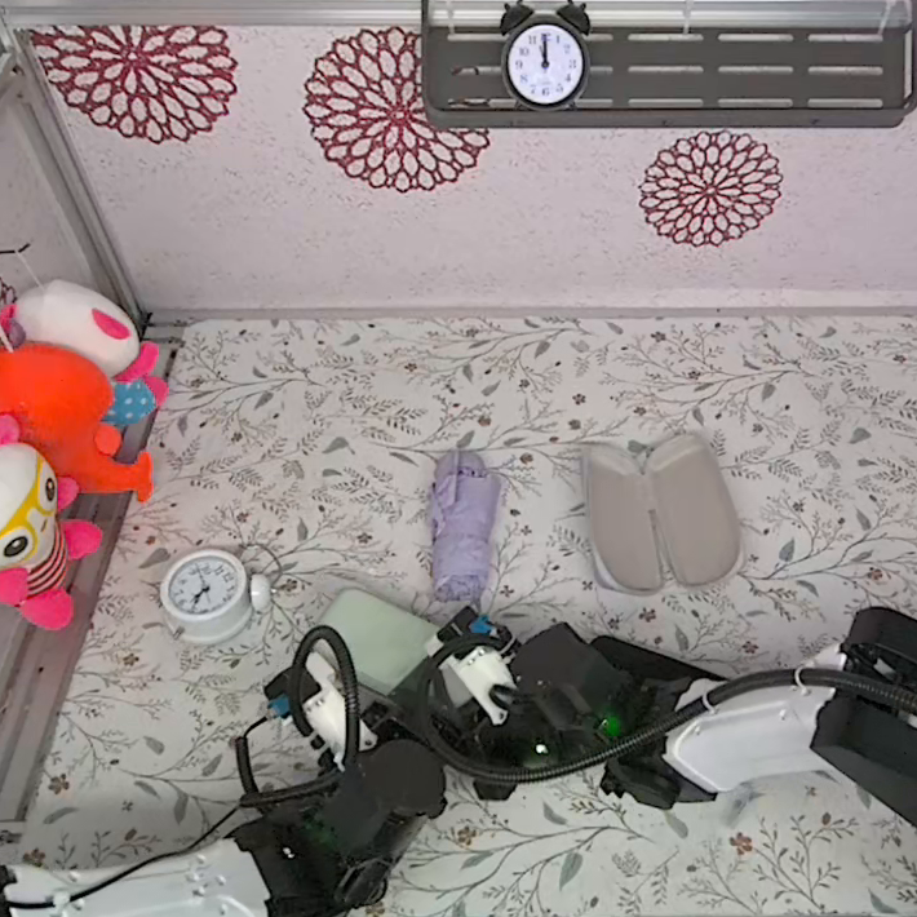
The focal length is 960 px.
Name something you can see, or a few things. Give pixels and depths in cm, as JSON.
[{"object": "orange plush toy", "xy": [27, 391], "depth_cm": 91.2}, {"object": "white alarm clock", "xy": [206, 596], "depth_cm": 94.5}, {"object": "white pink plush top", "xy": [98, 324], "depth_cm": 96.0}]
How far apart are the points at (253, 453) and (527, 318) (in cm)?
38.2
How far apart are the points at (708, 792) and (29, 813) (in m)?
0.616
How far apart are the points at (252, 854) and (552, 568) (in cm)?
44.5
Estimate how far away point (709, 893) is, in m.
0.811
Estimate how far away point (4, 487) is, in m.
0.828
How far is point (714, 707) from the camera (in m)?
0.640
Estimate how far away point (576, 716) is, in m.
0.722
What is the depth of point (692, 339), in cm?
122.4
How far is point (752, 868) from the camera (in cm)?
82.1
